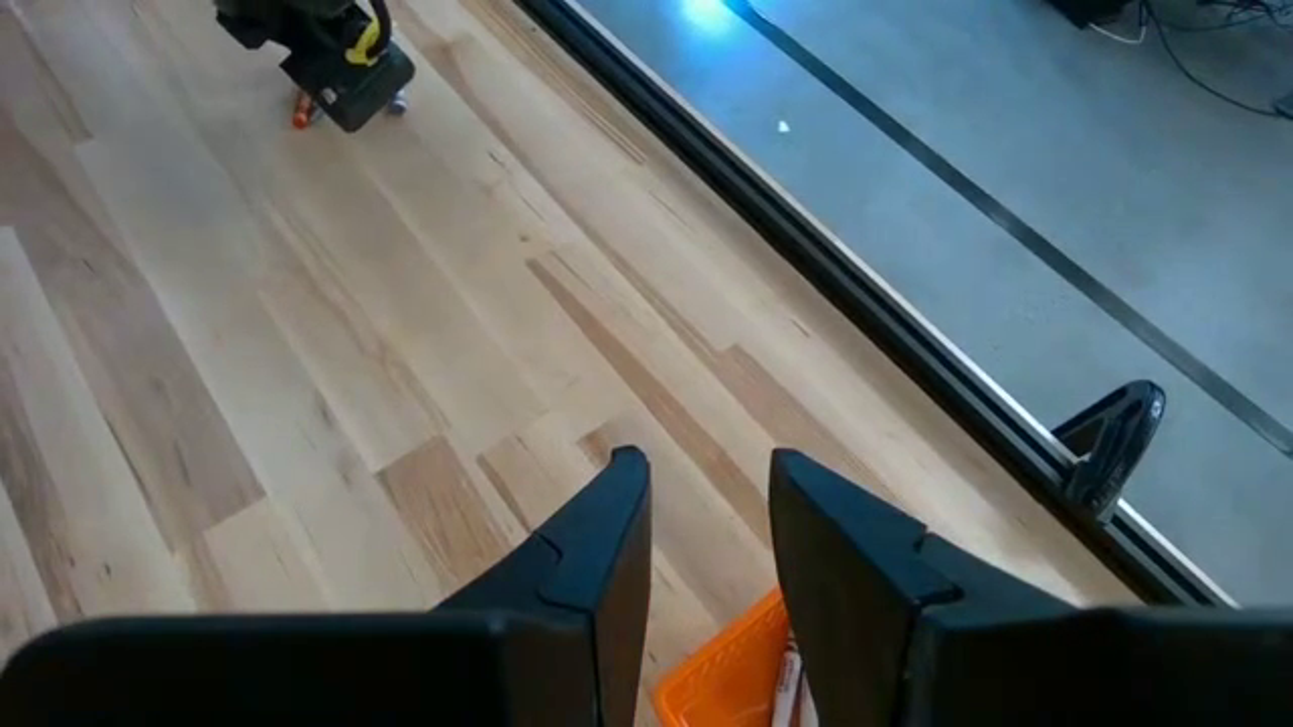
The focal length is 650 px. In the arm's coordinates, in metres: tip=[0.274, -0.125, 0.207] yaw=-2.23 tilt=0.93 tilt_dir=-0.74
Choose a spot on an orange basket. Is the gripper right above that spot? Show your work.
Orange basket: pixel (738, 677)
Going straight down, the gripper lands at: (633, 661)
Error right in the picture: about 0.048 m
Error up in the picture: about -0.006 m
Picture right, in the arm's axes = (cos(yaw), sin(yaw)) = (cos(-2.23), sin(-2.23)) = (-0.612, -0.790)
Picture up, in the arm's axes = (-sin(yaw), cos(yaw)) = (0.790, -0.612)
Move = error right * picture right + error up * picture up = 0.048 * (-0.612, -0.790) + (-0.006) * (0.790, -0.612) = (-0.034, -0.034) m
Goal = tip + move = (0.274, -0.125) + (-0.034, -0.034) = (0.240, -0.159) m
Distance to move = sqrt((-0.034)^2 + (-0.034)^2) = 0.048 m
Lined up (within 0.02 m)? 0.048 >= 0.02, so no
